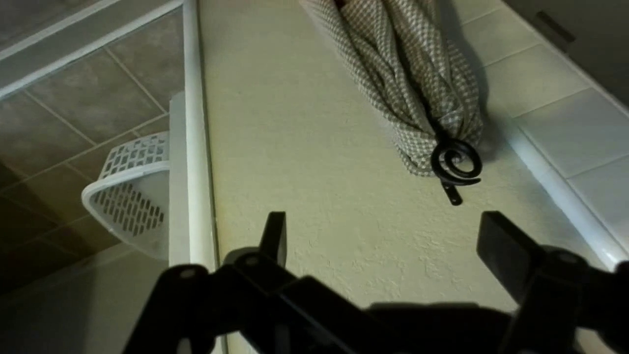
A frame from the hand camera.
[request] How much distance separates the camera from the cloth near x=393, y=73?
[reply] 19.5 inches
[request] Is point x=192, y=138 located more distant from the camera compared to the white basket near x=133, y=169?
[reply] nope
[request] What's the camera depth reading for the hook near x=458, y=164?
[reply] 18.0 inches
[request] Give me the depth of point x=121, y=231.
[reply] 54.6 inches
